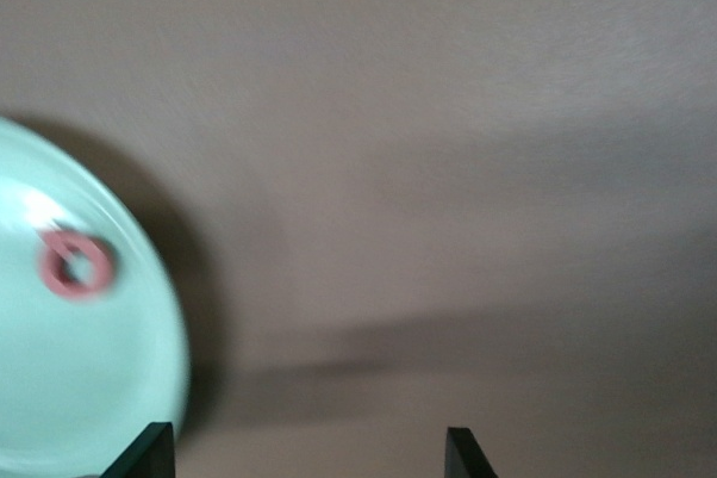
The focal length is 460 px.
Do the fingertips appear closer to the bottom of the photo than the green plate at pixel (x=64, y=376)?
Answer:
yes
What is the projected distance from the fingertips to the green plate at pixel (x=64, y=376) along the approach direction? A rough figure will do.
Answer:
7 centimetres
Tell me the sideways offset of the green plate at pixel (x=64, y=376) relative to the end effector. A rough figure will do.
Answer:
left: 13 centimetres
